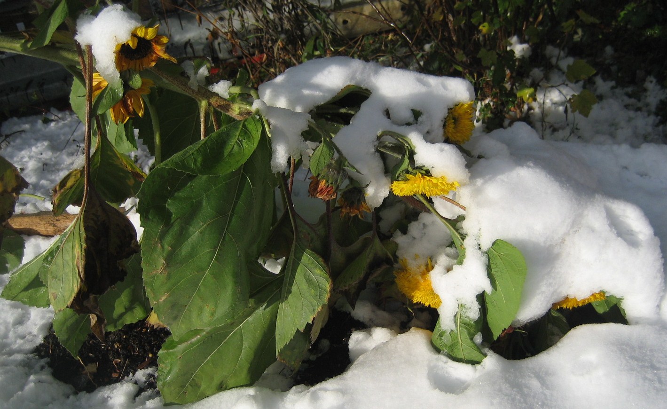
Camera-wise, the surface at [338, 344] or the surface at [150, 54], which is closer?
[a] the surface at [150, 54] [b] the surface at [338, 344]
a
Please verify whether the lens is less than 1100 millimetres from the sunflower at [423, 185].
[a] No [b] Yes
b
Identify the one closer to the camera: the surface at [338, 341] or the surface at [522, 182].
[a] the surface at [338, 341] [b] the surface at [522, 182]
b
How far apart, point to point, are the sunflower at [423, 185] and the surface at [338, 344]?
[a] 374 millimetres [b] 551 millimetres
a
